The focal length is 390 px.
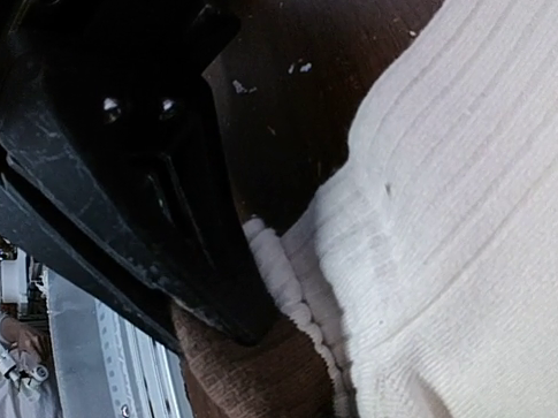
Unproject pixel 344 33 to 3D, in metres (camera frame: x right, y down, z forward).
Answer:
(0.018, -0.049, 0.102)

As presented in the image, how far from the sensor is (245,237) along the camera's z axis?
0.335 ft

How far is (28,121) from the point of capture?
0.067 m

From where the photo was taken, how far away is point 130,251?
0.255 feet

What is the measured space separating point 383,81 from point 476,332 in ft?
0.176

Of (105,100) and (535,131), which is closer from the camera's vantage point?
(535,131)

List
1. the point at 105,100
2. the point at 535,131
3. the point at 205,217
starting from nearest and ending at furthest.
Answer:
1. the point at 535,131
2. the point at 105,100
3. the point at 205,217

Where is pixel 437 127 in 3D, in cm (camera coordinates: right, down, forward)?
(3.0, -1.6, 7.0)

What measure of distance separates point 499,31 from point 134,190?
0.080 m

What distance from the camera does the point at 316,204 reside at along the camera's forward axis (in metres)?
0.097

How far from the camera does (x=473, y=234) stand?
64 millimetres

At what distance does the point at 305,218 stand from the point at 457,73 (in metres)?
0.051

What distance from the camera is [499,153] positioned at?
6.2cm

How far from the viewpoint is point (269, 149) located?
0.415 ft

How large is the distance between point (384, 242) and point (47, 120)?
0.235 feet

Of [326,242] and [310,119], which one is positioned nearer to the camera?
[326,242]

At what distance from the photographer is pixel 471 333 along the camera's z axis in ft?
0.209

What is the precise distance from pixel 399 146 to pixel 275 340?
50mm

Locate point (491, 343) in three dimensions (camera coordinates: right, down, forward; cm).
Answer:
(3.9, 2.4, 6.1)

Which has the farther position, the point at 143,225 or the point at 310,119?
the point at 310,119

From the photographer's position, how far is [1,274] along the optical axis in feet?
2.629

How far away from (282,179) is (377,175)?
0.150 ft

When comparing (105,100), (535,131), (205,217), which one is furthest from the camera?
(205,217)
